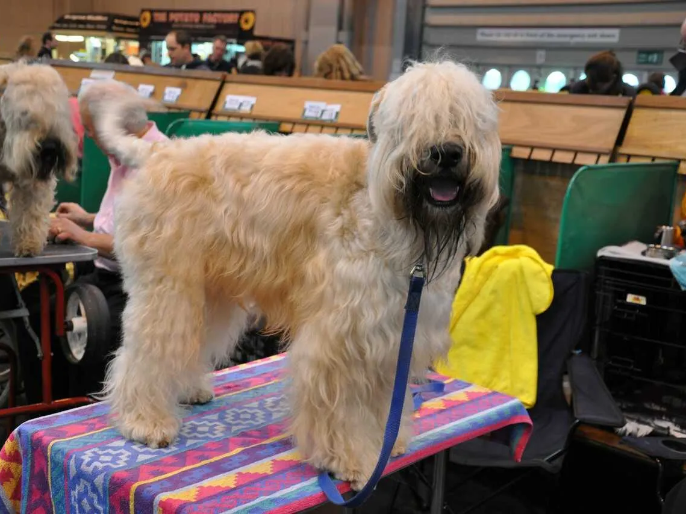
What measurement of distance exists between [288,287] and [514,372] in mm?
1676

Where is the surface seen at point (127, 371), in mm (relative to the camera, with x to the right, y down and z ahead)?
(-553, 293, 1947)

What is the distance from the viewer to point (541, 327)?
3.25 meters

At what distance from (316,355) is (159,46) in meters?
10.9

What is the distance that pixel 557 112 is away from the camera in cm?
418

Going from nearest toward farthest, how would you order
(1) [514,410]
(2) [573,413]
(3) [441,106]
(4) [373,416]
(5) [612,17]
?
1. (3) [441,106]
2. (4) [373,416]
3. (1) [514,410]
4. (2) [573,413]
5. (5) [612,17]

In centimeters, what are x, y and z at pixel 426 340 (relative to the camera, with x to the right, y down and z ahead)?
(20, 20, 180)

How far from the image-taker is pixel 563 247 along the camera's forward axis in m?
3.39

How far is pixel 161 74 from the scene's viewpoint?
6710 mm

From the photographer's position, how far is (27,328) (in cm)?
335

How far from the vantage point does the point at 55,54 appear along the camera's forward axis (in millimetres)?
11688

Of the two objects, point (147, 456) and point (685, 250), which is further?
point (685, 250)

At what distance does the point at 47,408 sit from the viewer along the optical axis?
306 cm

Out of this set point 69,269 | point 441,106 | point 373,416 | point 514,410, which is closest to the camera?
point 441,106

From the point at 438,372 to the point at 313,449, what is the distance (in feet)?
3.91

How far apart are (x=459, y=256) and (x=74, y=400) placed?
2.04m

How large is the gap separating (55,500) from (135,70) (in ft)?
18.7

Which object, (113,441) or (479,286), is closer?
(113,441)

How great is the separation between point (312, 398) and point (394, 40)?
8738 millimetres

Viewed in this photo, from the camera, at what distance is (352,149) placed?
5.98 feet

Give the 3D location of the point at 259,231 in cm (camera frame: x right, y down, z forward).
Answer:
(-20, -6, 183)

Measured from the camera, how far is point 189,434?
2039 millimetres

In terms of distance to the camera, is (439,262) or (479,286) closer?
(439,262)
